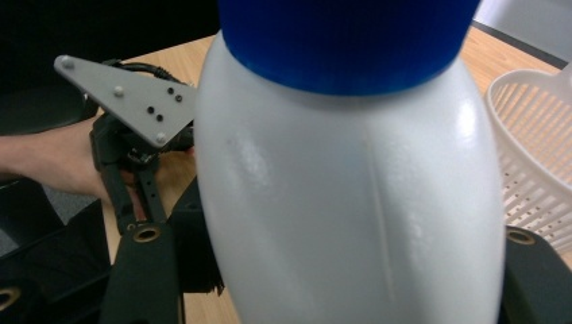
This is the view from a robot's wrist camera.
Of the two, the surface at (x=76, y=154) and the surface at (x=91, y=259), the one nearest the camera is the surface at (x=76, y=154).
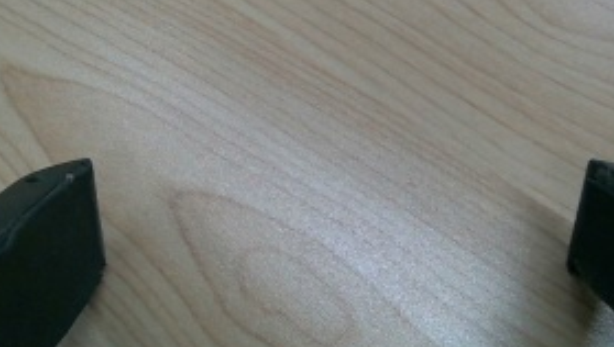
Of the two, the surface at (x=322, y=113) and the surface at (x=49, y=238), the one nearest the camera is the surface at (x=49, y=238).
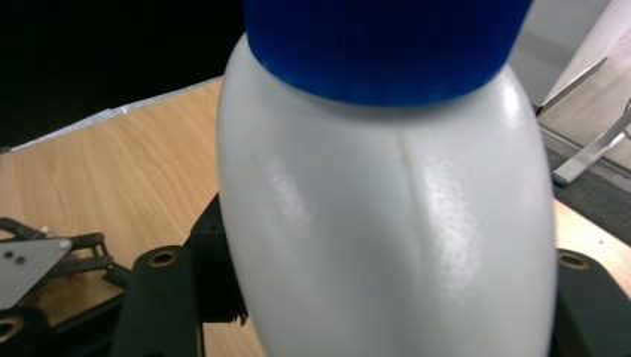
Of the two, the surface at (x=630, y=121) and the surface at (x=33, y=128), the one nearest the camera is the surface at (x=33, y=128).
